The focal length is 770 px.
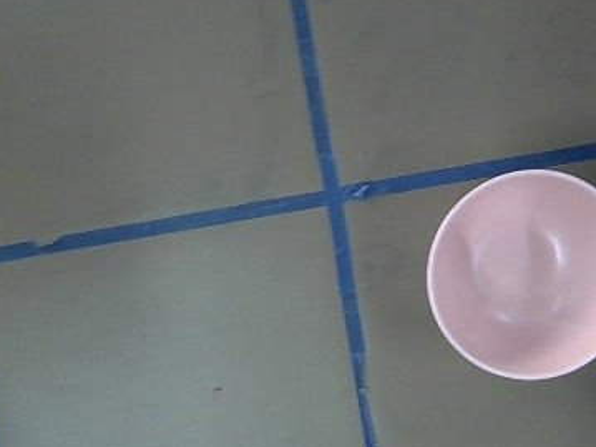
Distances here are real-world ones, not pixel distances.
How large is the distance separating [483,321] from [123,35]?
28.2 cm

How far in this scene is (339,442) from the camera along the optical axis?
493 millimetres

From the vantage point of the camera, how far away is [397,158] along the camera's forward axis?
0.478 meters

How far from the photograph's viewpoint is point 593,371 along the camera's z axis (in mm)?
475

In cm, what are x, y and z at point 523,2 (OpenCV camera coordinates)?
(13.8, -13.5, 46.3)

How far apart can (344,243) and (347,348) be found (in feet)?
0.220

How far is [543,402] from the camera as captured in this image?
18.87 inches

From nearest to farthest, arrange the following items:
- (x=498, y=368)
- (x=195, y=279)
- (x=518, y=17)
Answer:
(x=498, y=368)
(x=518, y=17)
(x=195, y=279)

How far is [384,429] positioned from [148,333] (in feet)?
0.532

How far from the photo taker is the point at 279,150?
1.589ft

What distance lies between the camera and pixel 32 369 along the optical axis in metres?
0.508

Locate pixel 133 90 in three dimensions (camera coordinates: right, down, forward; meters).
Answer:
(-0.100, -0.081, 0.490)

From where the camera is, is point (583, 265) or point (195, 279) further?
point (195, 279)

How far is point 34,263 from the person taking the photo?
19.82 inches

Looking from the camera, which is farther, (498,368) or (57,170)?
(57,170)

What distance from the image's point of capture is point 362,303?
0.486 metres

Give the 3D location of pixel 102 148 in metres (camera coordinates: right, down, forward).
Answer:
(-0.120, -0.046, 0.495)

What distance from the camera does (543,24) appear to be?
1.519ft

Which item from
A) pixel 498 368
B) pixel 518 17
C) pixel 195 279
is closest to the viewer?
pixel 498 368

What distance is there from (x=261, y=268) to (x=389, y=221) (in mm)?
86

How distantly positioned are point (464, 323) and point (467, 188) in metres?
0.085

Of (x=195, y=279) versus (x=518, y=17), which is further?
(x=195, y=279)

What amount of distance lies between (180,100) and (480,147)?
0.188m
